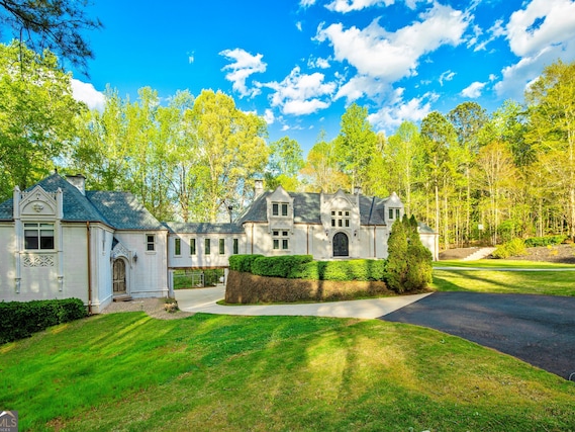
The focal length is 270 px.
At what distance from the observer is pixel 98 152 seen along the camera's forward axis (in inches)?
1042

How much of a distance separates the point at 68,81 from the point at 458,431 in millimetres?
32290

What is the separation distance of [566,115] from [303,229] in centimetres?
2744

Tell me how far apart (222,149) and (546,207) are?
37648 millimetres

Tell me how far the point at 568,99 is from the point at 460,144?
14584 mm

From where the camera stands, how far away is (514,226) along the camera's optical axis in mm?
32416

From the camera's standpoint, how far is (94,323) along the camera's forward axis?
1238 centimetres

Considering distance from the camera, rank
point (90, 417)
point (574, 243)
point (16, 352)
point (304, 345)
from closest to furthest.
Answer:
1. point (90, 417)
2. point (304, 345)
3. point (16, 352)
4. point (574, 243)

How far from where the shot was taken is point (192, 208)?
33166 mm

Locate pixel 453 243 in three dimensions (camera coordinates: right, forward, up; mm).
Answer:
(23996, 40523, -3962)

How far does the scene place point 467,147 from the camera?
122ft

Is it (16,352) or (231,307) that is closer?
(16,352)

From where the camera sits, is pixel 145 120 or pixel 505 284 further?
pixel 145 120

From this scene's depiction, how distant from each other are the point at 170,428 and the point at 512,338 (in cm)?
826

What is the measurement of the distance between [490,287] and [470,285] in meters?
0.91

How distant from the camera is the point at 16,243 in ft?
42.4

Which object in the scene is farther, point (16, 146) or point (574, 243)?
point (574, 243)

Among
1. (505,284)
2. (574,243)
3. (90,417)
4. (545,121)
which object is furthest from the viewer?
(545,121)

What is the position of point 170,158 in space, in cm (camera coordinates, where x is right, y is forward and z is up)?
(-1317, 2987, 645)

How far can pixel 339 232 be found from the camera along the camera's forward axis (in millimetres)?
24600

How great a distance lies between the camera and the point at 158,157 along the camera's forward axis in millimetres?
29694

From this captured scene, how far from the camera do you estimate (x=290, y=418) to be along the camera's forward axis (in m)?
4.32

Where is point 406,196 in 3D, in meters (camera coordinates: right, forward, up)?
(16.26, 37.95, 2.64)
